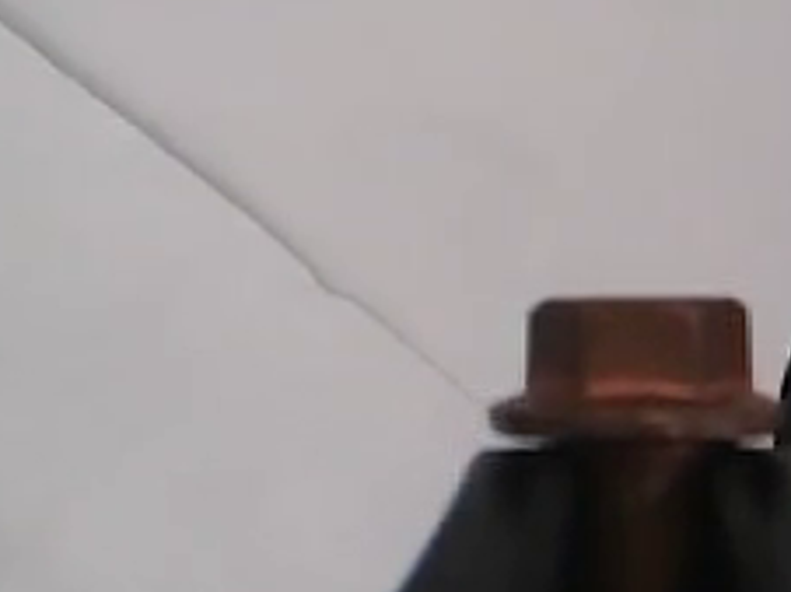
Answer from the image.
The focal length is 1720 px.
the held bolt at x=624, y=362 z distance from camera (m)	0.112
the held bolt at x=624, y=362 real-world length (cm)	1.5
